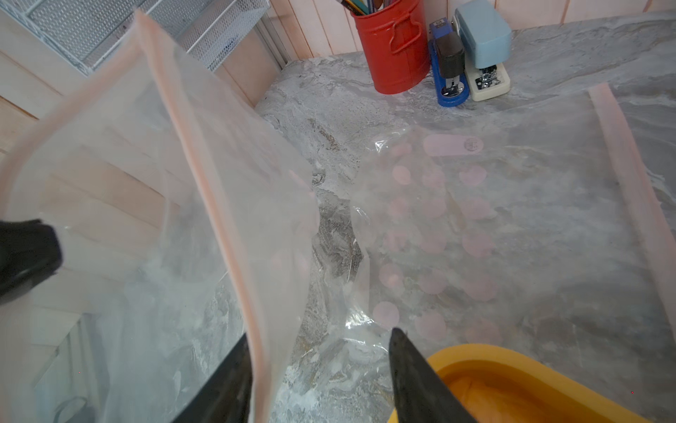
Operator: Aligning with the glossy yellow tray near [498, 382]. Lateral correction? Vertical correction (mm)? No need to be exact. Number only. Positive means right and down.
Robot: (106, 64)
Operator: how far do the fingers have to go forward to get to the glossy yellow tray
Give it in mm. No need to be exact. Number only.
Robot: 23
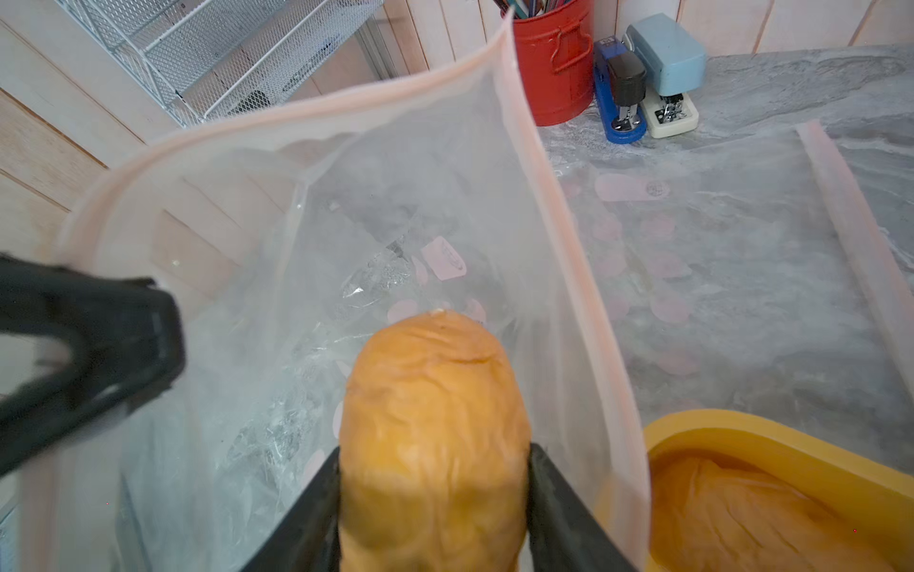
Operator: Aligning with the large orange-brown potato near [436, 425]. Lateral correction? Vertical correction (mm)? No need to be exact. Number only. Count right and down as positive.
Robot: (-1, -27)
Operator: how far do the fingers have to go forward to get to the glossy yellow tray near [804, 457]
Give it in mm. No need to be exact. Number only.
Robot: 28
